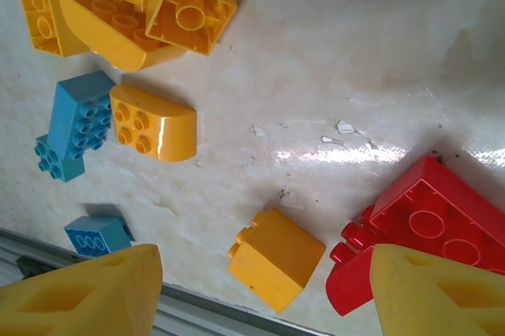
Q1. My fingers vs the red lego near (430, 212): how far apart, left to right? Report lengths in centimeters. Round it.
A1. 6 cm right

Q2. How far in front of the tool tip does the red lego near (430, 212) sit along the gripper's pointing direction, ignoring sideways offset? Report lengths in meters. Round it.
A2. around 0.03 m

